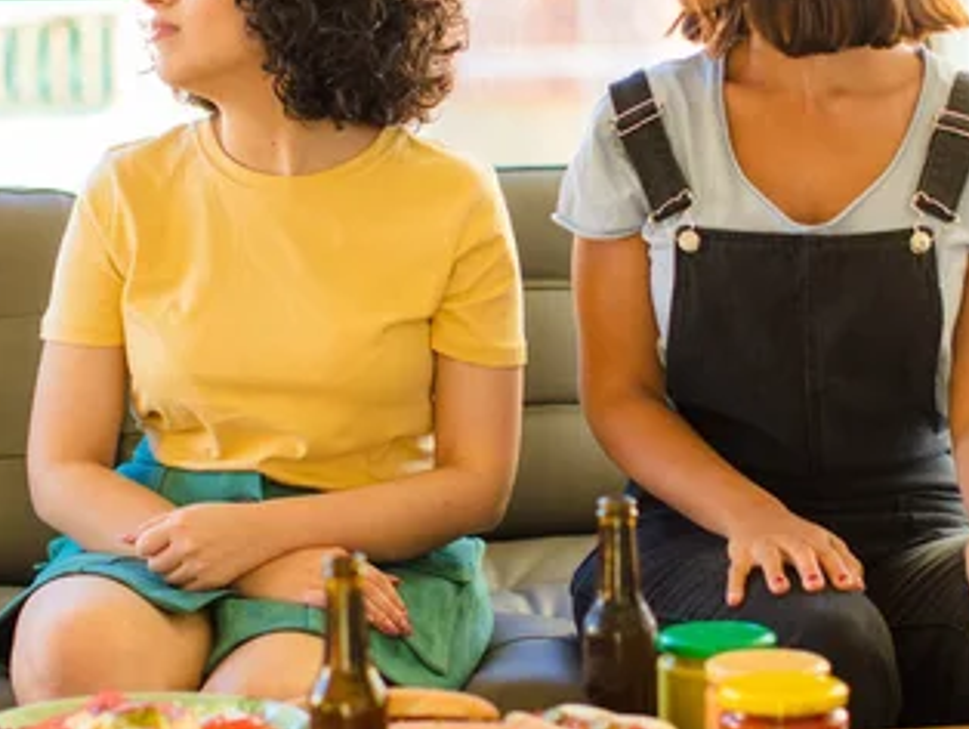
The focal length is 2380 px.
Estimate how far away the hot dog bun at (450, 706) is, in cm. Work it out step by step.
Opposite edges: (386, 706), (496, 707)
Real size: about 8.1 cm
Apparent size = sqrt((496 - 386)^2 + (707 - 706)^2) = 110 px
Distance = focal length * real size / apparent size = 2380 * 8.1 / 110 = 175.3 cm
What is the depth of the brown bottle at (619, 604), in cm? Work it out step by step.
Opposite edges: (613, 495), (620, 713)
Real size: about 16.3 cm
Apparent size = sqrt((620 - 613)^2 + (713 - 495)^2) = 218 px
Distance = focal length * real size / apparent size = 2380 * 16.3 / 218 = 178.0 cm
